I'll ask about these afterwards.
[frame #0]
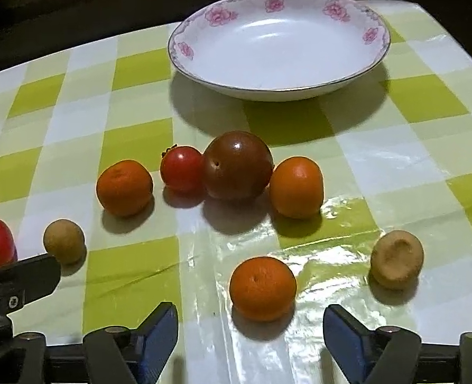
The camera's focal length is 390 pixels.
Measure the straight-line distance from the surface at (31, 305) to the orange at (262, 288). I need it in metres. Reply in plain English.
Around 0.137 meters, point to point.

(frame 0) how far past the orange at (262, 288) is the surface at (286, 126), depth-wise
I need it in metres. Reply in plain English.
It's 0.104 meters farther away.

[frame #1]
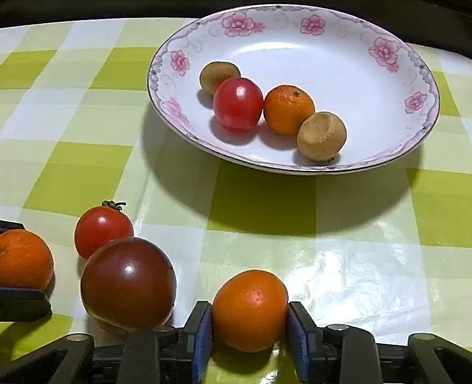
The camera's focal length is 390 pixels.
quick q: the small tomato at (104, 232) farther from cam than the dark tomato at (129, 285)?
yes

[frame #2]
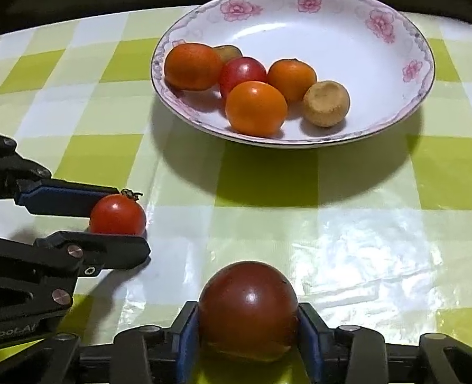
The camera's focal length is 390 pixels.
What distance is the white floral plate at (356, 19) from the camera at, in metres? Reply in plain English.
0.275 meters from the camera.

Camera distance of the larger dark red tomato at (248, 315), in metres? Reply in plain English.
Depth: 0.123 meters.

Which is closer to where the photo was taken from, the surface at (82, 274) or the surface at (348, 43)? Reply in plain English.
That would be the surface at (82, 274).

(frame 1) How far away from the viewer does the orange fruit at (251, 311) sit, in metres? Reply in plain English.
Close to 0.129 meters.

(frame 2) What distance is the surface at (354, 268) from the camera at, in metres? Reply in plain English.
Depth: 0.180 meters.

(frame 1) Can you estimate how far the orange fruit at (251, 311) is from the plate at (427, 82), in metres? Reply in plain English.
~0.191 meters

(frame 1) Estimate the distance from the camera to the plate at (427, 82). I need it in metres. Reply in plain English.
I'd say 0.226 meters.

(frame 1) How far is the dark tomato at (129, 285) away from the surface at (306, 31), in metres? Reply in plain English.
It's about 0.244 meters.

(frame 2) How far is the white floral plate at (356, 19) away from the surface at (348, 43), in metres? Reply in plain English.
Approximately 0.024 meters.

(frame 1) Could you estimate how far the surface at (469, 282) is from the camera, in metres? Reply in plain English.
0.172 meters or so.

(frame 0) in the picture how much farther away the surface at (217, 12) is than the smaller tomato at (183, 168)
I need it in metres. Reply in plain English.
It's 0.125 meters farther away.

